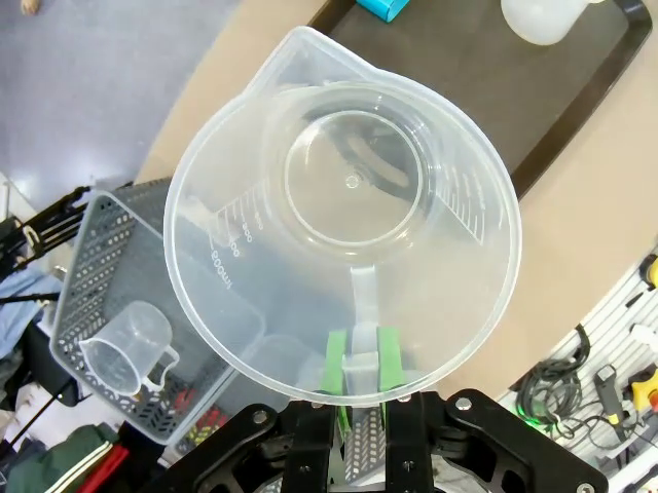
Can you tell me whether the spot at pixel (486, 29) or the spot at pixel (160, 17) is closer to the camera? Reply in plain English. -> Should be the spot at pixel (486, 29).
Can you tell me whether the spot at pixel (590, 45) or the spot at pixel (533, 337) is closer to the camera? Reply in plain English. -> Should be the spot at pixel (590, 45).
Can you tell me whether the spot at pixel (118, 238) or the spot at pixel (97, 119) is closer to the camera? Reply in plain English. -> Should be the spot at pixel (118, 238).
In this picture, how far from the camera is the spot at pixel (23, 276)? Reply in plain English. -> Its depth is about 1373 millimeters.
